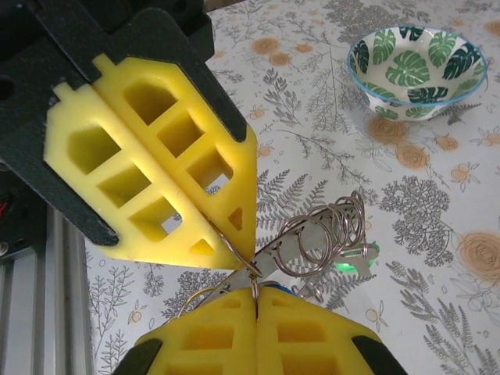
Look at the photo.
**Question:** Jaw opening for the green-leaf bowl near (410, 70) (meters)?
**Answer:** 0.120m.

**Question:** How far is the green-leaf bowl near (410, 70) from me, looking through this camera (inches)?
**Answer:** 13.2in.

